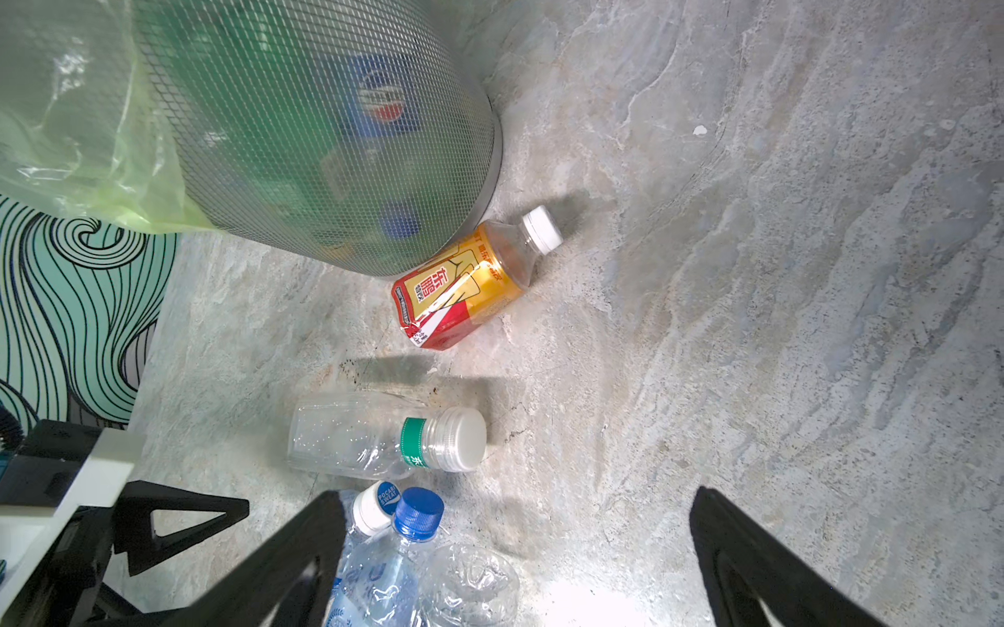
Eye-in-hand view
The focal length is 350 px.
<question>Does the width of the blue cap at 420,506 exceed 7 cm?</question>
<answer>no</answer>
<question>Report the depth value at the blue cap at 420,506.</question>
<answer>Depth: 10 in.</answer>
